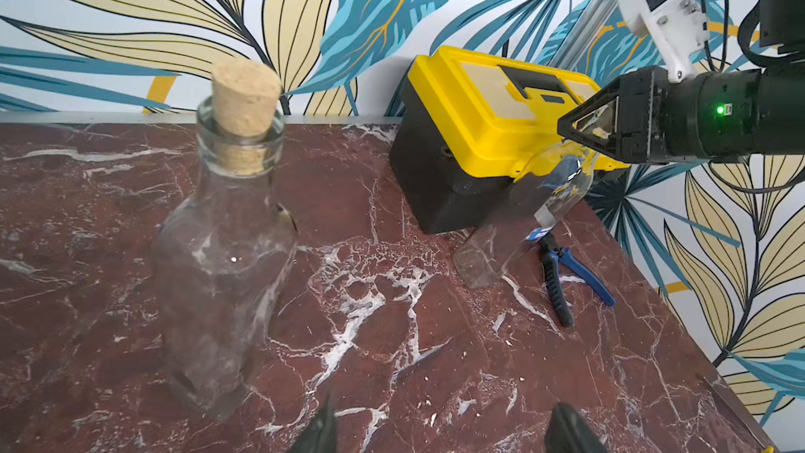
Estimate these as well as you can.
Question: is the bottle @ (225, 242) left of the jaws
(yes/no)
Answer: yes

Question: Tell me how far the end effector's fingertips are from the yellow-lidded black toolbox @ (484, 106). (Unit: centimetres) Just the number.
Answer: 35.7

Question: how far is the bottle @ (225, 242) in front of gripper along the direction its pointing
(Unit: centimetres) Just the number.
Answer: 8.0

